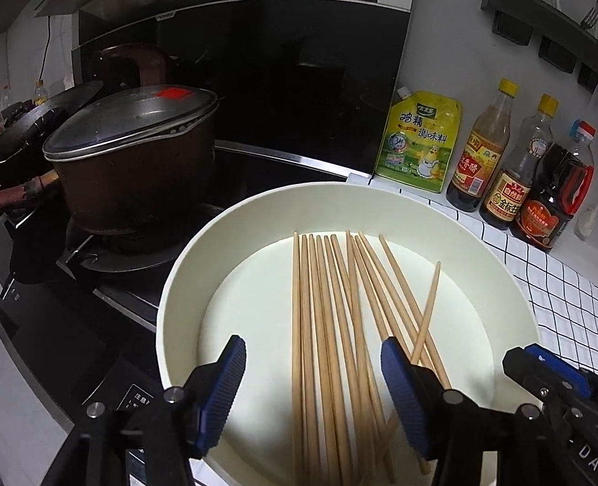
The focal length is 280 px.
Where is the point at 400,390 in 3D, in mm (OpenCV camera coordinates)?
(36, 51, 84)

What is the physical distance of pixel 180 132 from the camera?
20.0 cm

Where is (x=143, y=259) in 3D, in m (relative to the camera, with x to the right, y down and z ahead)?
(-0.146, 0.013, 0.236)

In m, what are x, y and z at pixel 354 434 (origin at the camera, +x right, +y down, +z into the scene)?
(0.037, 0.129, 0.155)

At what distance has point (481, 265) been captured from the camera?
23.6 cm

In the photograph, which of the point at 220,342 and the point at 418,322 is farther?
the point at 418,322

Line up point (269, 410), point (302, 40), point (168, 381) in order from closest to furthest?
point (168, 381), point (269, 410), point (302, 40)

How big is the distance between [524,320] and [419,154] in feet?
1.14

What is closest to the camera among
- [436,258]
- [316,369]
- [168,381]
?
[168,381]

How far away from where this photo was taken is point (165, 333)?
0.15m

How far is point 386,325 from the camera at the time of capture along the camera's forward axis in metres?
0.23

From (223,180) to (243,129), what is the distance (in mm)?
235

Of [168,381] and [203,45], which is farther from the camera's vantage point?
[203,45]

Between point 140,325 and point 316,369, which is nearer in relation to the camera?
point 316,369

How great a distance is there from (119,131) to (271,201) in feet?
0.50

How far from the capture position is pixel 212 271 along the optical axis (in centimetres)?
22.9

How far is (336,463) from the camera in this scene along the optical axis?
0.14 meters

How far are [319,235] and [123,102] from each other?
24.4 centimetres

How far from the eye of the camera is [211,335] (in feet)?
0.68

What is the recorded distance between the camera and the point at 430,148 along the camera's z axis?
43.5 centimetres

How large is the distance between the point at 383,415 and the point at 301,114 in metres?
0.44

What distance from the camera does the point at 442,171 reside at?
44.7 centimetres

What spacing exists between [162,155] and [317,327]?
190 millimetres
